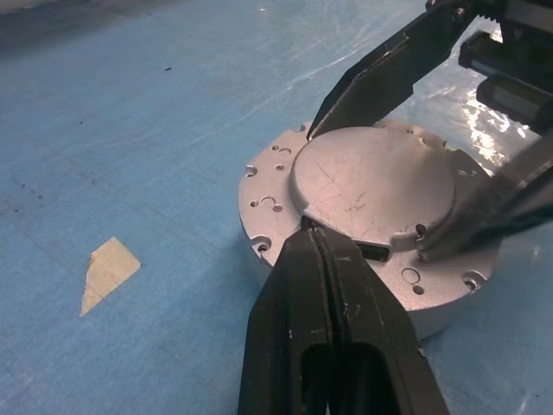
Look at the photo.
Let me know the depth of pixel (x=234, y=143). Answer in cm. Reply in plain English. Measured from the camera, pixel (x=234, y=143) is 21.3cm away.
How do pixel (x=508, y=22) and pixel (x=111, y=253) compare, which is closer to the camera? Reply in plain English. Pixel (x=508, y=22) and pixel (x=111, y=253) differ in depth, and the closer of them is pixel (x=508, y=22).
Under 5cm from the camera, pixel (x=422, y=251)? No
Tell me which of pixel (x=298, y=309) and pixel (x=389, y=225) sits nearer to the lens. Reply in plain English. Out of pixel (x=298, y=309) and pixel (x=389, y=225), closest to the camera is pixel (x=298, y=309).
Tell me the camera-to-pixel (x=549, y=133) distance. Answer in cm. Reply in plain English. Looking through the camera, pixel (x=549, y=133) is about 9.0cm away.
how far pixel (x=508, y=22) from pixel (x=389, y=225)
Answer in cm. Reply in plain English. The distance of pixel (x=508, y=22) from pixel (x=389, y=225) is about 8.3cm.
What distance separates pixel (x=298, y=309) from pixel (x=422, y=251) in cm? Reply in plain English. The vector from pixel (x=298, y=309) to pixel (x=422, y=251) has a length of 5.5cm.
